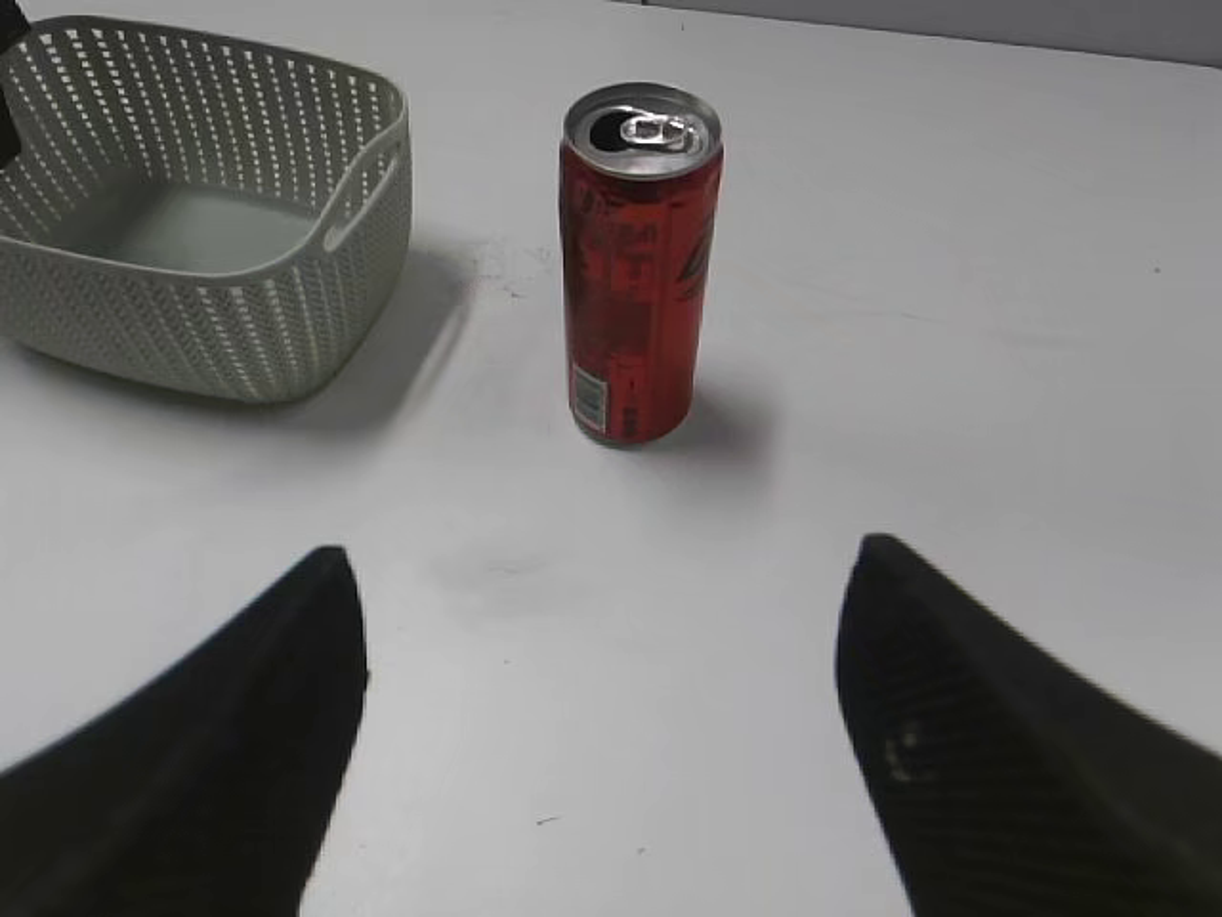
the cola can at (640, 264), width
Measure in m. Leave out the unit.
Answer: 0.051
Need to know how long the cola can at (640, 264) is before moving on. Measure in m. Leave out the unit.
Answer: 0.143
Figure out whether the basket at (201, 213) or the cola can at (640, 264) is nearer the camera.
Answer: cola can
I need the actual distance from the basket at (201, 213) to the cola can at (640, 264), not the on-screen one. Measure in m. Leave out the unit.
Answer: 0.287
